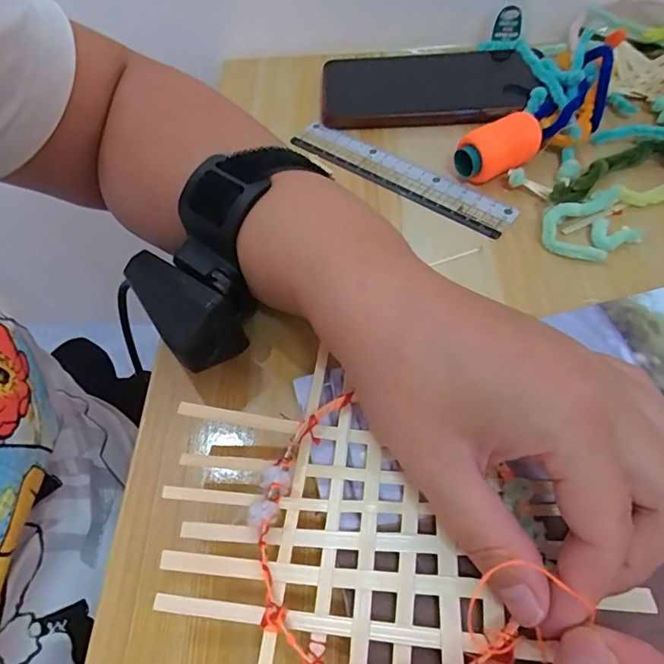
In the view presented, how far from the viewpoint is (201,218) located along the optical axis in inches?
8.16

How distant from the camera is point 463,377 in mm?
145

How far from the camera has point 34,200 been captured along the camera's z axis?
458mm

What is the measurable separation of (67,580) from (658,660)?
0.234 meters

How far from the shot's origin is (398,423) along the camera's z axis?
15.8cm

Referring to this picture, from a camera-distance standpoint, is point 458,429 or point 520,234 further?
point 520,234

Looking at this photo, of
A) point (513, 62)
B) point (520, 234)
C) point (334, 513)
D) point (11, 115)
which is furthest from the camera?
point (513, 62)

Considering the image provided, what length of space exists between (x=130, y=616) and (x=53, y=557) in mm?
65

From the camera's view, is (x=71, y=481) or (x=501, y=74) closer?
(x=71, y=481)

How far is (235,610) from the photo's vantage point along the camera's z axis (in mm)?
163

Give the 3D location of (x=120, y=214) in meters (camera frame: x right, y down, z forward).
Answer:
(-0.120, -0.067, 0.272)

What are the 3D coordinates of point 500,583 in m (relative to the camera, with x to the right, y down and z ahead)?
(0.054, 0.081, 0.154)

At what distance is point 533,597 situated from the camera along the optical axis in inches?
5.90

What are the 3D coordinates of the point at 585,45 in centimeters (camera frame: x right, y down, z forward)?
(18.5, -20.8, 34.9)

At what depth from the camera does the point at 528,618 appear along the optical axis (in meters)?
0.151

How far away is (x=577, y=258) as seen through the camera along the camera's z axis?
261mm

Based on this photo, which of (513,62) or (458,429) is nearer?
(458,429)

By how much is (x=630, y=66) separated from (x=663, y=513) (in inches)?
13.69

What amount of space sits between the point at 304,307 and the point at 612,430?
110mm

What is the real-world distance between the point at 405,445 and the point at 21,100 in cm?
22.3

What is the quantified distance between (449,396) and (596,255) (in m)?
0.165

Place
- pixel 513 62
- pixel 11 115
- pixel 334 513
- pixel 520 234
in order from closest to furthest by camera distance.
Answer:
pixel 334 513
pixel 11 115
pixel 520 234
pixel 513 62

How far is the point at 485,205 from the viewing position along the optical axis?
0.288 metres
